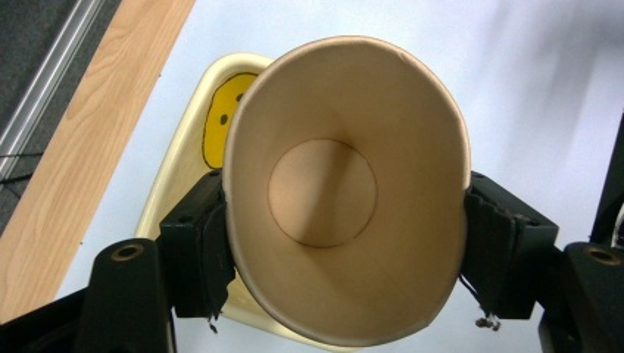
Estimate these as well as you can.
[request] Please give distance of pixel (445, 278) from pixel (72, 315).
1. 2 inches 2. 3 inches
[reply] 2
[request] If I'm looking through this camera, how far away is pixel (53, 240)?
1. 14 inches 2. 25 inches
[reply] 1
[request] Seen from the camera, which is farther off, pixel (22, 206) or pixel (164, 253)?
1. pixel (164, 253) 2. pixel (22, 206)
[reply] 2
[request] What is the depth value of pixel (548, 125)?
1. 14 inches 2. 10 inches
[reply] 1
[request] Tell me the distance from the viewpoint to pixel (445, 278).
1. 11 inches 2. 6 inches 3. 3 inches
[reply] 3
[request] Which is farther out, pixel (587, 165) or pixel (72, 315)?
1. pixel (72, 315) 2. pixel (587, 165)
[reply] 2
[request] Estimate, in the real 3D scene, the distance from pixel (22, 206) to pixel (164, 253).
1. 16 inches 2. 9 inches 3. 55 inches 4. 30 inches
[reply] 1
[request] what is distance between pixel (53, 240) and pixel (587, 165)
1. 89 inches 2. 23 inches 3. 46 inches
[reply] 2
